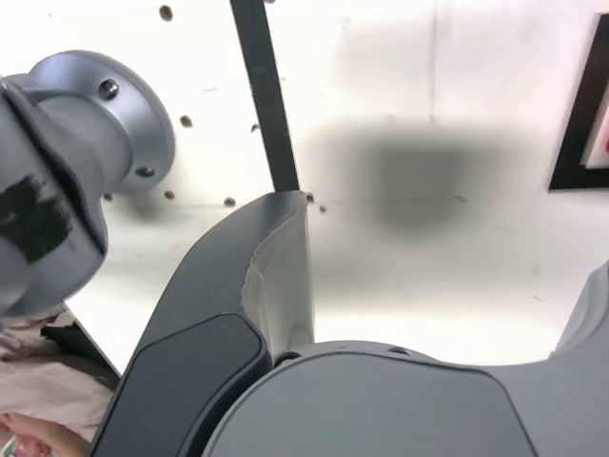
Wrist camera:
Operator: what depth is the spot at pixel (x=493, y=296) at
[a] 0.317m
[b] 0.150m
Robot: a
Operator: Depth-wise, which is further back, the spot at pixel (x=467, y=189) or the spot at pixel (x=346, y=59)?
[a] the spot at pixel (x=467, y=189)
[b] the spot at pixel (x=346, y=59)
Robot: a
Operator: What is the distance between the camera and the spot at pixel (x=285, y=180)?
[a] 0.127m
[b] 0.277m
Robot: b
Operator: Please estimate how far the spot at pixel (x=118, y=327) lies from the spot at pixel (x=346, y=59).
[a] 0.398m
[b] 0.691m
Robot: a
